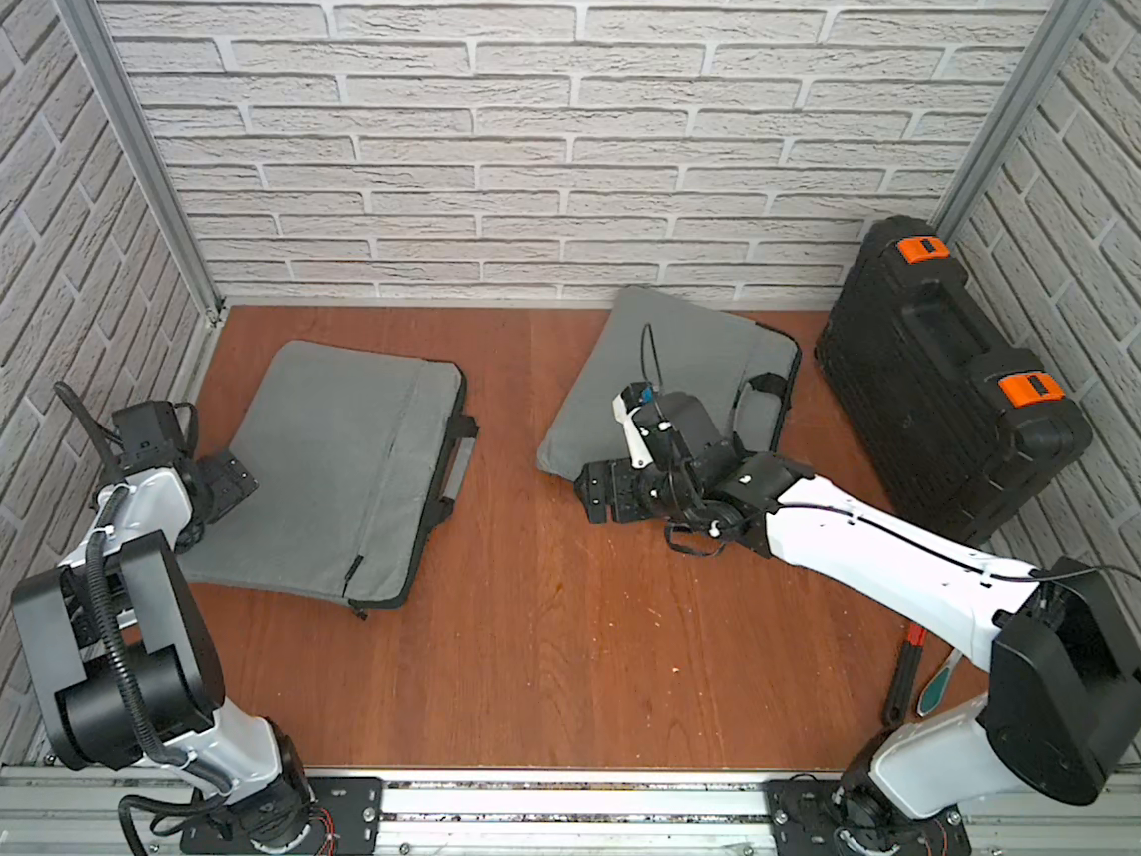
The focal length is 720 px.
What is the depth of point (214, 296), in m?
1.240
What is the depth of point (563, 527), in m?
0.975
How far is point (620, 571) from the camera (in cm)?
93.5
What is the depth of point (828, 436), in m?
1.077
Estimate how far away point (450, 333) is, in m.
1.202
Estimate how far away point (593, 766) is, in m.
0.795
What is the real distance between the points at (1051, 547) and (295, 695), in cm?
94.9
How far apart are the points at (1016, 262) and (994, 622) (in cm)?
72.2
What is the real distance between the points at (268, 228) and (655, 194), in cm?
61.5
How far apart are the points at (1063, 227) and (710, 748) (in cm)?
76.4
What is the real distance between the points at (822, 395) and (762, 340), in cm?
12.4
